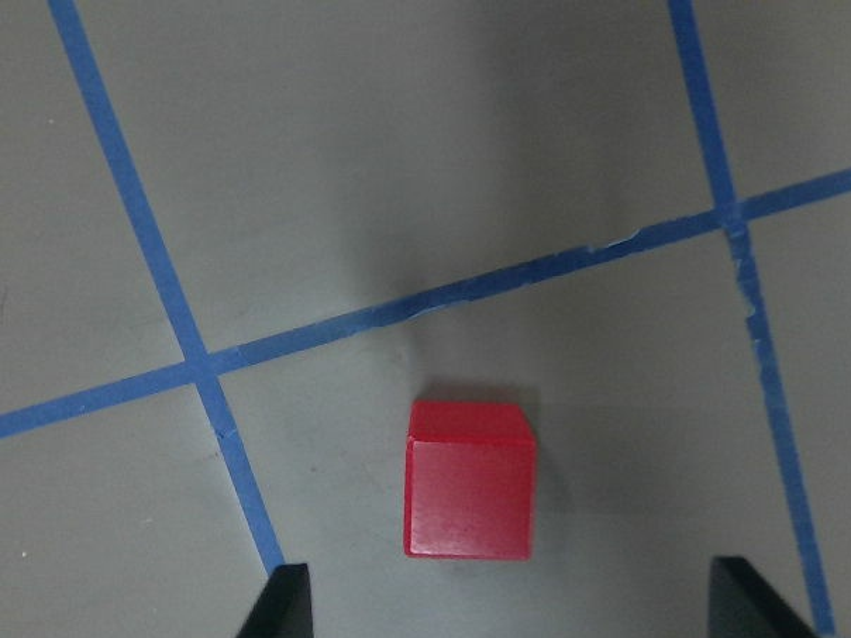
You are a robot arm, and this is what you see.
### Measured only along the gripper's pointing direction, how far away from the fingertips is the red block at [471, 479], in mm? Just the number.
76

